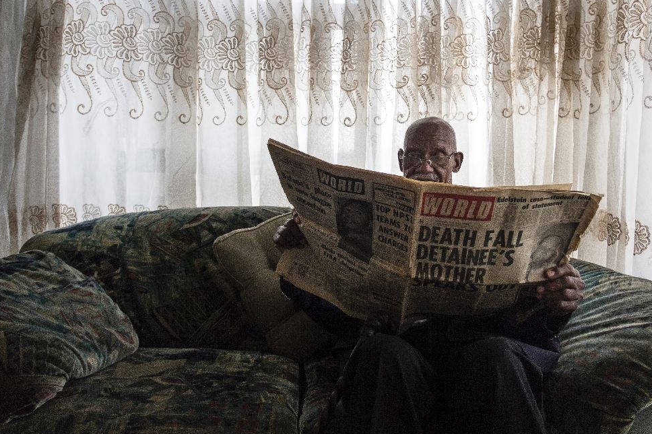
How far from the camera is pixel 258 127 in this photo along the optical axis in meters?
1.96

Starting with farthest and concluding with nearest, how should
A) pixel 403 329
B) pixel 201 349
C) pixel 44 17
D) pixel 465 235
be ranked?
pixel 44 17
pixel 201 349
pixel 403 329
pixel 465 235

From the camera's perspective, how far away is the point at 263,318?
1454 mm

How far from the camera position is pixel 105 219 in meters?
1.66

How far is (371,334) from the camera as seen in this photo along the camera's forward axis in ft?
3.37

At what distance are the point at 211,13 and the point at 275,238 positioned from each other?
1.12 m

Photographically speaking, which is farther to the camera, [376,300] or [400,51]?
[400,51]

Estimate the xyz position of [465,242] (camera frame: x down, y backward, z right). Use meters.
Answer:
(0.04, -0.90, 0.23)

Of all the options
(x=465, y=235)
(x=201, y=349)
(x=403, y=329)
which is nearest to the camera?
(x=465, y=235)

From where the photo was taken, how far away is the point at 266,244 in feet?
5.00

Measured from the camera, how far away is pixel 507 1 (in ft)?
6.37

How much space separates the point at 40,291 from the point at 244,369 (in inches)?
20.4

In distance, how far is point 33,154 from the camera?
1917 mm

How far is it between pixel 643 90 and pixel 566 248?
1201 millimetres

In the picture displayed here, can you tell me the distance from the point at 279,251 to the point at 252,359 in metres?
0.31

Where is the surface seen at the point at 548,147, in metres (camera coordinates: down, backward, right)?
(-0.25, -2.01, 0.82)

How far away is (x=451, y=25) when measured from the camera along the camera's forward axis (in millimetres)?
1950

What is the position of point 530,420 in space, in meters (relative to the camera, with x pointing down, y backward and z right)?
(0.33, -0.90, 0.34)

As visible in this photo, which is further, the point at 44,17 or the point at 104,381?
the point at 44,17

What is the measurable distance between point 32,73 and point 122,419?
1.40m

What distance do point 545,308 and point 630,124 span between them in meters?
1.15

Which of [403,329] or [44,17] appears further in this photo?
[44,17]

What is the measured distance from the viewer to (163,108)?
193 cm
